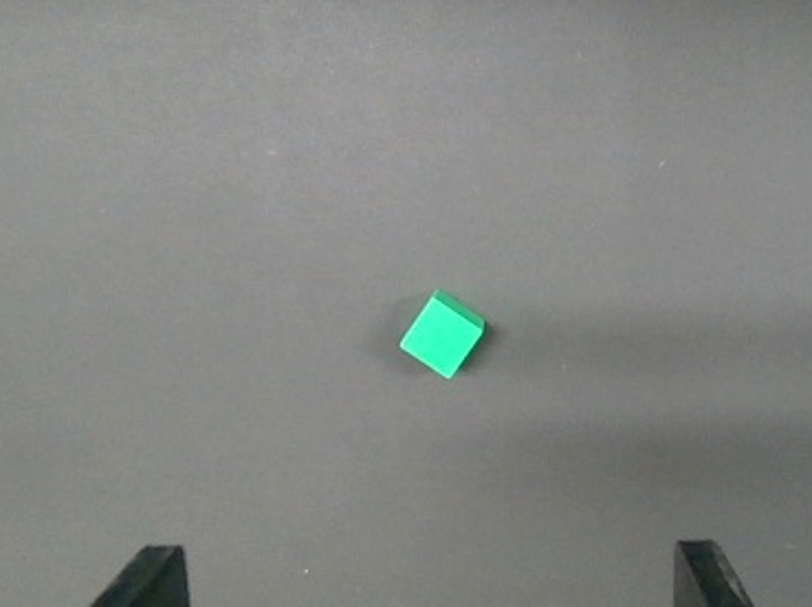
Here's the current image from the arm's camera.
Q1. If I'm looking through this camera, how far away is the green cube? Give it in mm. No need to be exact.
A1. Maybe 505mm.

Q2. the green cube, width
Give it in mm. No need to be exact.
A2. Just about 37mm.

